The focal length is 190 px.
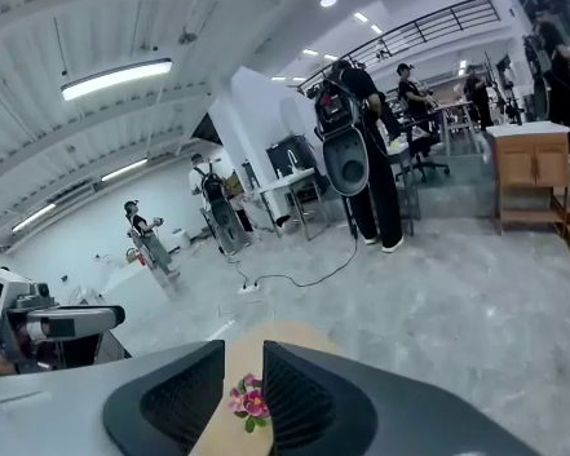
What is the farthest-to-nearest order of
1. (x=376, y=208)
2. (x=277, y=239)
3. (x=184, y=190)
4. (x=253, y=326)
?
(x=184, y=190) → (x=277, y=239) → (x=376, y=208) → (x=253, y=326)

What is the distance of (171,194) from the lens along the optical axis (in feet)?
16.907

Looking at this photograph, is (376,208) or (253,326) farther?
(376,208)

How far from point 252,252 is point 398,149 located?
2.240 m

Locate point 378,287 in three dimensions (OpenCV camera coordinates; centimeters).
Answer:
(68.3, 41.0, 135.1)

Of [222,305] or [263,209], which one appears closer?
[222,305]

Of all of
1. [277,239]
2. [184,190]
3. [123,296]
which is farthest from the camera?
[184,190]

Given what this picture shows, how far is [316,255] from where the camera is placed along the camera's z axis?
7.038ft

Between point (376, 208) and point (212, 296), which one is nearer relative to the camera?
point (376, 208)

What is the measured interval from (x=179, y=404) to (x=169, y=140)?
17.176 ft

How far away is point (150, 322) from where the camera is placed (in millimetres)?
1885

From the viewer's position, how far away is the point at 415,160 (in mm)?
2363

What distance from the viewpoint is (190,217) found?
18.113ft

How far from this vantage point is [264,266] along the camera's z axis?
232.9 cm

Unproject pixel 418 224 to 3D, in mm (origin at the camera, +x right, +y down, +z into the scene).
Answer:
(1390, -65, 1932)

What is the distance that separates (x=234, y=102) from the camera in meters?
2.865

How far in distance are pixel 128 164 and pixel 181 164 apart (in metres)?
1.668

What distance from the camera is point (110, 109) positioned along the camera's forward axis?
194.9 centimetres

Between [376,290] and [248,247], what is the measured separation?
2251mm

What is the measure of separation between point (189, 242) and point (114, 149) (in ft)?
10.846

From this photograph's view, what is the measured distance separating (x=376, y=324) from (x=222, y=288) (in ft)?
5.558

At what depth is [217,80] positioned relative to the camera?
2.716 m

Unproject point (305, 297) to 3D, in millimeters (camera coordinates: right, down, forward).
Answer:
(180, 558, 1532)
